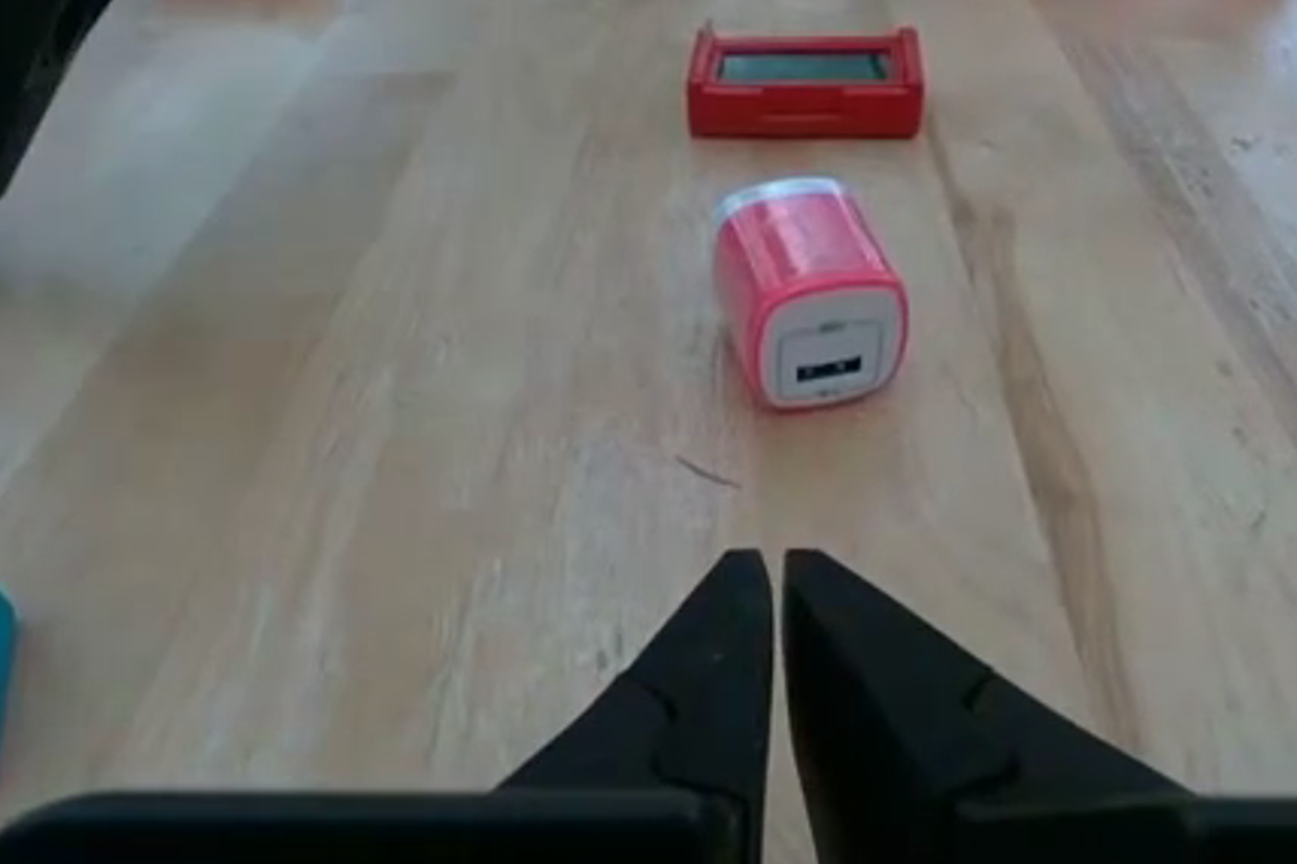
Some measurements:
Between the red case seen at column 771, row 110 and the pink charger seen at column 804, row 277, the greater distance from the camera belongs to the red case.
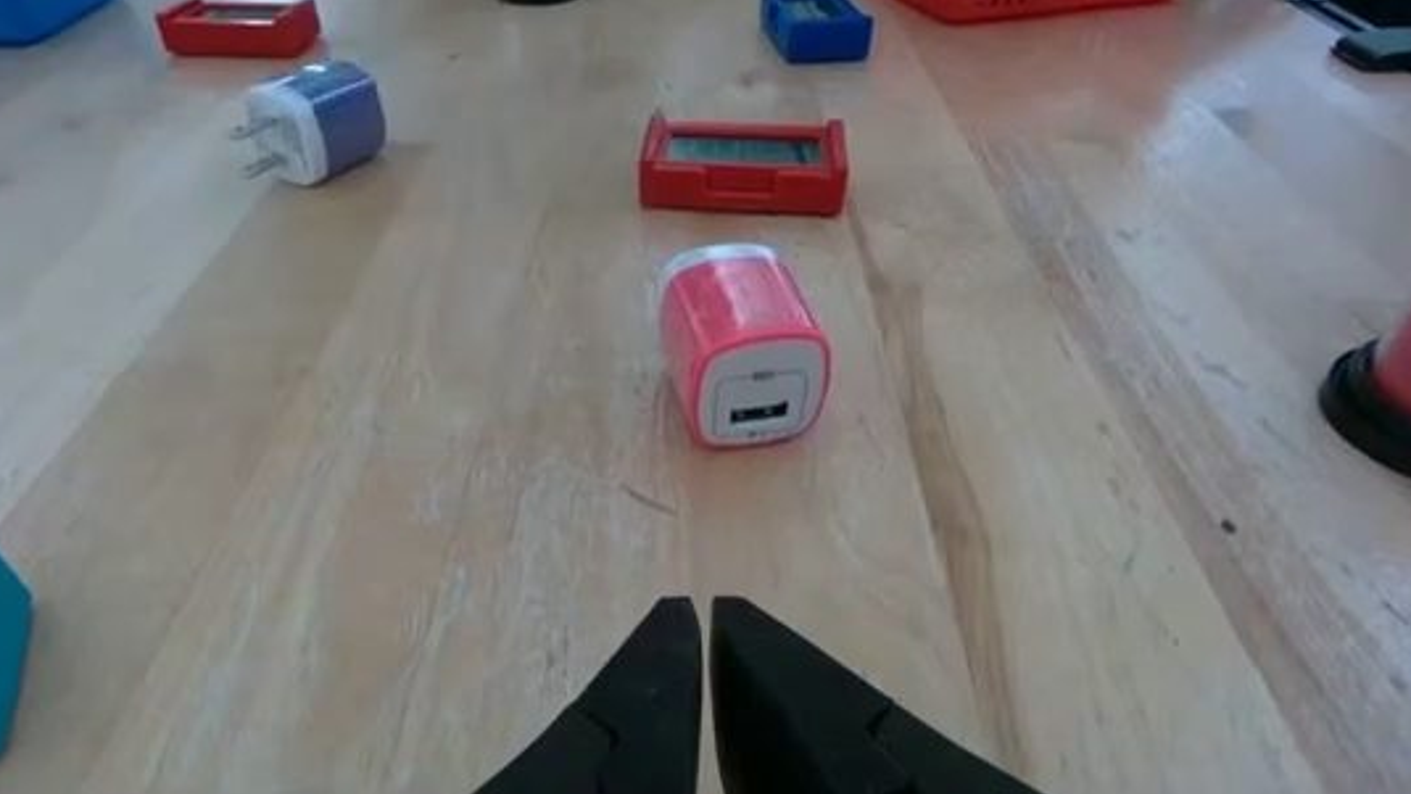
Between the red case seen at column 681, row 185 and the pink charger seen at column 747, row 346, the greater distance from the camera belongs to the red case.
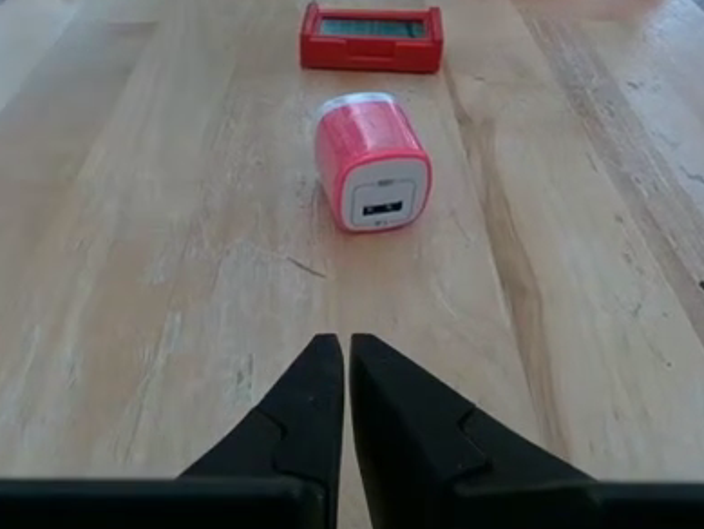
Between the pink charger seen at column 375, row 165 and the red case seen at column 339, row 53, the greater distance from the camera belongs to the red case.
